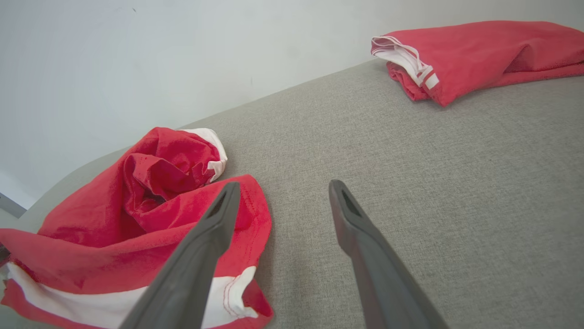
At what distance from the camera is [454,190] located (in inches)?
6.39

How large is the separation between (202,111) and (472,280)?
693mm

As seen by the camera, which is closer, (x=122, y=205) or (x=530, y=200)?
(x=530, y=200)

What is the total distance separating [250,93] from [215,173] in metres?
0.440

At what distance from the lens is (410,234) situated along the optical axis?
151 mm

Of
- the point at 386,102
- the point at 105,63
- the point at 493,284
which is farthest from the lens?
the point at 105,63

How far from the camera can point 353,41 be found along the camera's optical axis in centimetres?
52.5

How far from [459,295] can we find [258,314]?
11.7cm

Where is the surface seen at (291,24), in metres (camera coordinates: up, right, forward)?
(0.361, -0.005, 0.510)

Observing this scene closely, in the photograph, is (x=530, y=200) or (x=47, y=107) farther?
(x=47, y=107)

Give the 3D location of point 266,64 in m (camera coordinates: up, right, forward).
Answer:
(0.298, -0.069, 0.564)

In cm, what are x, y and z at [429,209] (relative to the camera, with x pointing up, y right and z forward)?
(-2.0, 9.7, 15.9)

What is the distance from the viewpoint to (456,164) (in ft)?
0.577

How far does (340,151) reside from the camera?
0.227 m

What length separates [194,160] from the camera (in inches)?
9.92

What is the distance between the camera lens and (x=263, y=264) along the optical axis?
6.73 inches

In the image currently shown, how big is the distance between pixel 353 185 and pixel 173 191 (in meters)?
0.179

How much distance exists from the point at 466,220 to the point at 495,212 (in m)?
0.019

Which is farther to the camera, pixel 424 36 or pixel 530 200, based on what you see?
pixel 424 36

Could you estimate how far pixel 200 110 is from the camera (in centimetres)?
64.9

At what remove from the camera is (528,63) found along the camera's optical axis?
0.213m

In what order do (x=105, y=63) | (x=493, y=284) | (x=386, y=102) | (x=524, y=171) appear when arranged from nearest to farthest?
(x=493, y=284), (x=524, y=171), (x=386, y=102), (x=105, y=63)

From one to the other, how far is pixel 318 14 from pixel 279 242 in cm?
53.3
